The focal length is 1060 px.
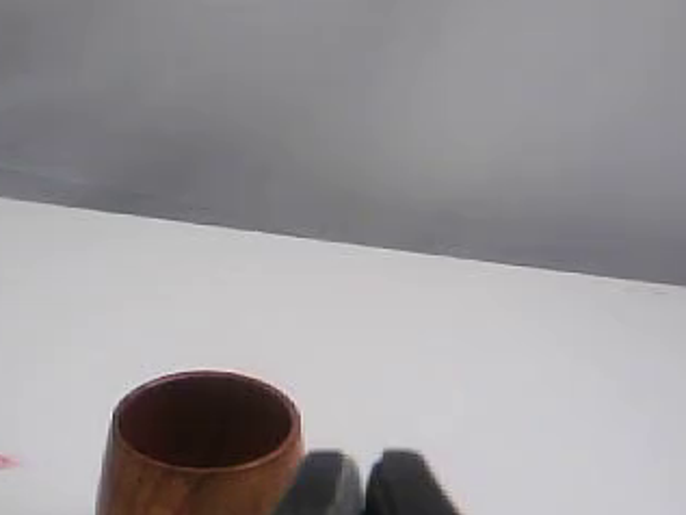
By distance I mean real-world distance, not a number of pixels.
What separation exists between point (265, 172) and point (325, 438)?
1.240 ft

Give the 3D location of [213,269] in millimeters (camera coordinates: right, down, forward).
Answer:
(-82, 8, 675)

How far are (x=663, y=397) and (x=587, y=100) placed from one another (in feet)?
0.94

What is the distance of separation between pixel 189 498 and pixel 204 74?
0.53 m

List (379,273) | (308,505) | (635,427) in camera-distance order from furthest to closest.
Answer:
(379,273)
(635,427)
(308,505)

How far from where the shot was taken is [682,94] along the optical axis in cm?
78.8

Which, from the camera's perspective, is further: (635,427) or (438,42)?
(438,42)

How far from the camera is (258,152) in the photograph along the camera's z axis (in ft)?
2.78

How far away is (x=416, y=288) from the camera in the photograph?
2.235 ft

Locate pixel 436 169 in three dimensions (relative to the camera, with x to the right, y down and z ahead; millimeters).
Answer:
(73, -68, 833)

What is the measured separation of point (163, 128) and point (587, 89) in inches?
12.97

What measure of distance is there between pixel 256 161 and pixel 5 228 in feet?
0.73

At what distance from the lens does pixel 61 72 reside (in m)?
0.84

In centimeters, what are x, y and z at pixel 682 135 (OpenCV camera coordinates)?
(25.3, -9.1, 80.0)

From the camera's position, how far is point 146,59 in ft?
2.73

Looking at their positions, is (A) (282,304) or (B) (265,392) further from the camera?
(A) (282,304)

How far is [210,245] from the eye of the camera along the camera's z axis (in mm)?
706

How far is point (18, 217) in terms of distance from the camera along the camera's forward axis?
0.71 metres

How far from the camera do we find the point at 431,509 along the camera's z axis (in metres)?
0.11

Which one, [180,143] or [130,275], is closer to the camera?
[130,275]

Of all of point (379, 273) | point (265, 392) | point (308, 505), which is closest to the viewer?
point (308, 505)

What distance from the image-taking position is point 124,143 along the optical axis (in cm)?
86.2

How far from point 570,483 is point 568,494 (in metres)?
0.01
